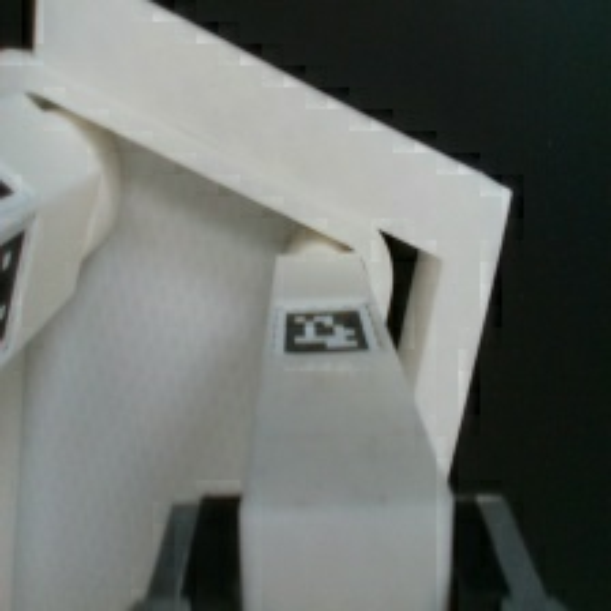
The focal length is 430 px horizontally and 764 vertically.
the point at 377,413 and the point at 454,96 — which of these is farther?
the point at 454,96

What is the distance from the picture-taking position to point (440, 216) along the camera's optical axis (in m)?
0.16

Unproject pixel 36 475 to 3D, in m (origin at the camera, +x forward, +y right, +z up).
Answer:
(0.204, -0.129, -0.046)

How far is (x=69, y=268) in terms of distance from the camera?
0.15 m

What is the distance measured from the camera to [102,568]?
21.3 cm

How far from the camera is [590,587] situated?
22.2 cm

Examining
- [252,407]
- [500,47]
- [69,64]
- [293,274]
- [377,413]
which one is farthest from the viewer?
[252,407]

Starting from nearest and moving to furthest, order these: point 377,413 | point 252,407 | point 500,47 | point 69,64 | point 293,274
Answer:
point 377,413 < point 293,274 < point 69,64 < point 500,47 < point 252,407

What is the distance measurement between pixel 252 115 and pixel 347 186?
1.46 inches

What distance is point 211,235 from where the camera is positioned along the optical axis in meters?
0.19

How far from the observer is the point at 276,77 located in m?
0.15

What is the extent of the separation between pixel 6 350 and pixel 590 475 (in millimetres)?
244

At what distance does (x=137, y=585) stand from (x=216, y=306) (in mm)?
92

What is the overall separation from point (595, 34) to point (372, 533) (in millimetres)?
178

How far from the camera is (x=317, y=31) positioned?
0.576 ft

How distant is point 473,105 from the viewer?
0.18 metres

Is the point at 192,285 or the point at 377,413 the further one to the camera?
the point at 192,285

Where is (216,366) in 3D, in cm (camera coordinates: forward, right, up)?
(19.7, -4.3, -1.7)

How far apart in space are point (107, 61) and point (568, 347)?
20.4 centimetres

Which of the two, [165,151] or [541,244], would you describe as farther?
[541,244]

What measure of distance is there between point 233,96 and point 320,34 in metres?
0.04

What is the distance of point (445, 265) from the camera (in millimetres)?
164

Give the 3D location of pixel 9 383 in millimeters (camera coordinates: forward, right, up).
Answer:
(191, -133, -20)
